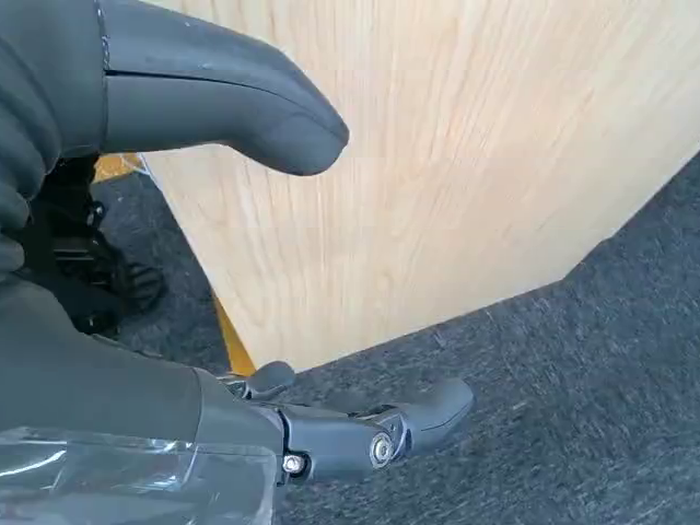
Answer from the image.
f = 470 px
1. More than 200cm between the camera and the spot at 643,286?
No
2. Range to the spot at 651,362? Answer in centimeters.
81.0cm
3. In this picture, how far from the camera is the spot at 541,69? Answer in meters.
0.331m
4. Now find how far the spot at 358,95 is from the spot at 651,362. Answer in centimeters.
78.3cm
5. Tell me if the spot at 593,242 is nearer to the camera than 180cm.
Yes
